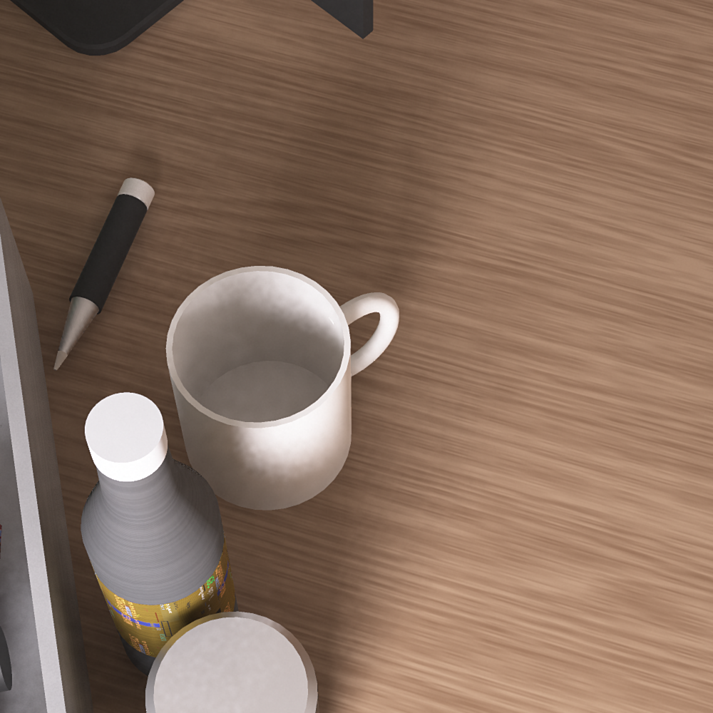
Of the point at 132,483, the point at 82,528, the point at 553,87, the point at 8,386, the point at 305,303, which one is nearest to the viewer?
the point at 132,483

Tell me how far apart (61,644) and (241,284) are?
0.204m

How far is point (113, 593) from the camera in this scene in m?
0.740

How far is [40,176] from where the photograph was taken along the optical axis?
981mm

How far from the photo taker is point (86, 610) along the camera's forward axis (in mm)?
857

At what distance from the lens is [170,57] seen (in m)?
1.021

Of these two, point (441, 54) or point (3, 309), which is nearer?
point (3, 309)

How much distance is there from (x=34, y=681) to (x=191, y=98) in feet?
1.187

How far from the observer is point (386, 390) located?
91.5 centimetres

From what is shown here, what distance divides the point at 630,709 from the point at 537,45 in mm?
410

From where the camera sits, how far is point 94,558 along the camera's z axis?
72.0 cm

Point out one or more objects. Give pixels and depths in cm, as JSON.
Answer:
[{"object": "marker", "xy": [105, 262], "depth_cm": 93.2}, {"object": "mug", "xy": [269, 373], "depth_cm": 91.5}]

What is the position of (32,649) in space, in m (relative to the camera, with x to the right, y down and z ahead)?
(-0.161, 0.146, 0.845)

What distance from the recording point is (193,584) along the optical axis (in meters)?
0.733

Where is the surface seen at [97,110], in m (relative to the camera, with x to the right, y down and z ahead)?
(-0.153, -0.145, 1.002)

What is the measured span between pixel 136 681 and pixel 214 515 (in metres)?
0.154

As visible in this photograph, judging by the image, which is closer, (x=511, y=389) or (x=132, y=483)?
(x=132, y=483)

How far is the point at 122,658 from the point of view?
84.5 cm
